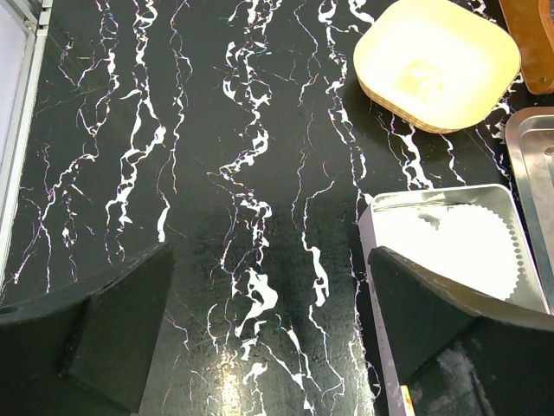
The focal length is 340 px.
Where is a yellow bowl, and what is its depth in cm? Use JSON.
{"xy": [434, 62], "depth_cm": 36.4}
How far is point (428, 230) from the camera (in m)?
0.280
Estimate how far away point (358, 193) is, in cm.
32.3
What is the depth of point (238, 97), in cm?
36.3
